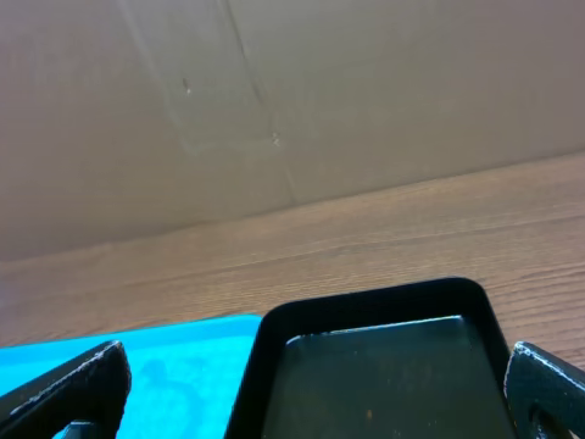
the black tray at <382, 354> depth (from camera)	32 cm
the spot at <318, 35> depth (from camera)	53 cm
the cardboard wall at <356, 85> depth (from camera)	55 cm
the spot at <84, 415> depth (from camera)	8 cm
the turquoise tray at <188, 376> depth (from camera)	37 cm
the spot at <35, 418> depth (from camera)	7 cm
